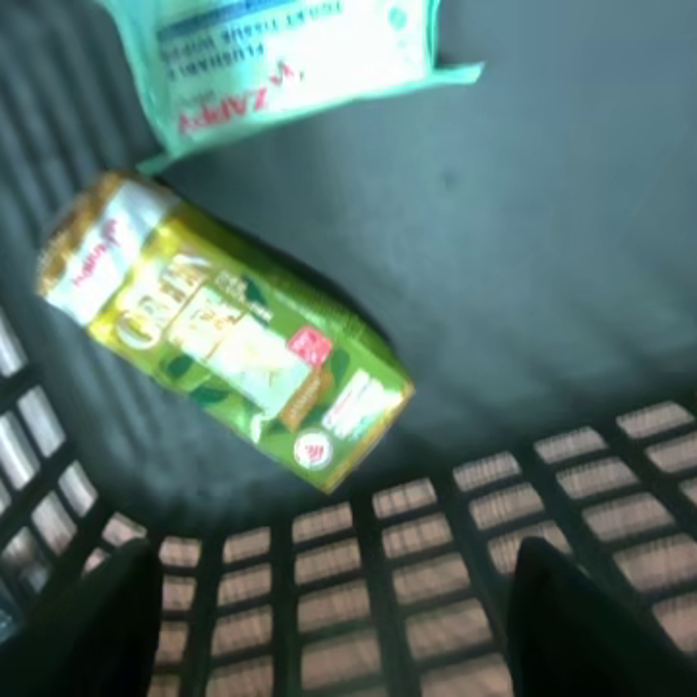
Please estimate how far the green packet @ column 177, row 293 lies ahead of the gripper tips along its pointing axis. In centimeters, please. The green packet @ column 177, row 293 is 13.7cm ahead.
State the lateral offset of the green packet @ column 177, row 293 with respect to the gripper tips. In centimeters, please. 5.1cm left to line up with the green packet @ column 177, row 293.
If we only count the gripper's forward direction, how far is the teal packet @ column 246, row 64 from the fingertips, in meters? 0.155m or so.
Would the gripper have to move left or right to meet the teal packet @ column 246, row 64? The answer is left.
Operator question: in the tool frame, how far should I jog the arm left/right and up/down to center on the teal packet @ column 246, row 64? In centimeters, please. To center the teal packet @ column 246, row 64 on the tool axis, the gripper moves 2.5cm left and 6.6cm up.
